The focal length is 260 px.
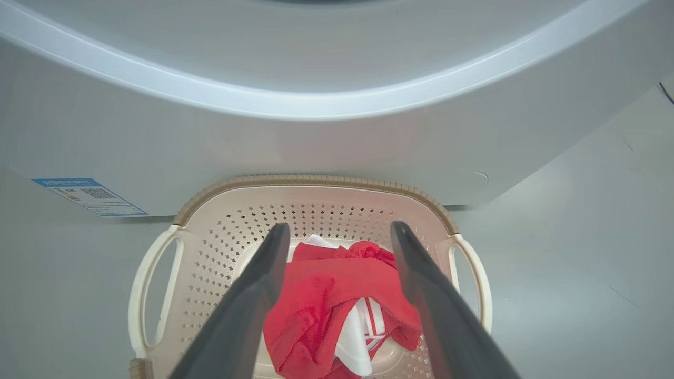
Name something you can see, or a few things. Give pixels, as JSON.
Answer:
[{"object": "clothes", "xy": [316, 300]}, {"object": "blue label", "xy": [89, 195]}]

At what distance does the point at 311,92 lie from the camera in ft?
0.663

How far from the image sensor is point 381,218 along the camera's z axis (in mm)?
288
